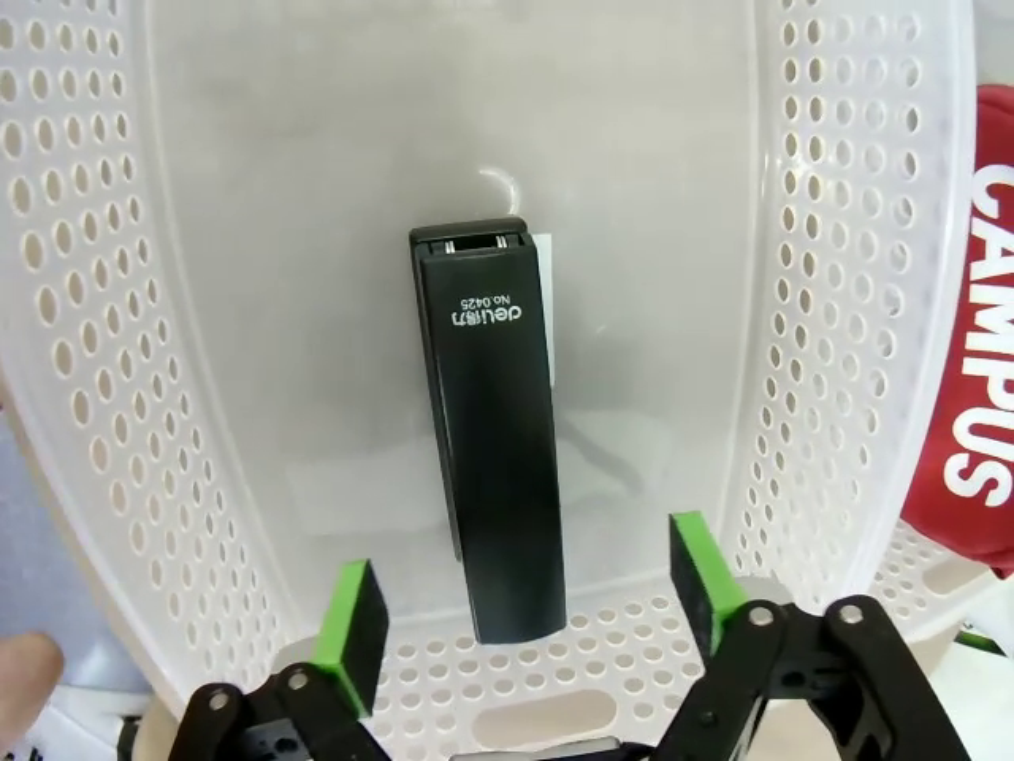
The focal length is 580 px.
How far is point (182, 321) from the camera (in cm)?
15.1
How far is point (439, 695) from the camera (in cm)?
19.7
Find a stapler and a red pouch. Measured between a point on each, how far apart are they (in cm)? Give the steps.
Stapler: at (487, 462), depth ≈ 14.0 cm
Red pouch: at (983, 335), depth ≈ 17.6 cm
Gap across the image ≈ 20.1 cm
Depth gap = 17.6 - 14.0 = 3.6 cm
Distance = √(gap across the image² + depth gap²) = √(20.1² + 3.6²) = 20.4 cm
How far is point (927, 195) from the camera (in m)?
0.109
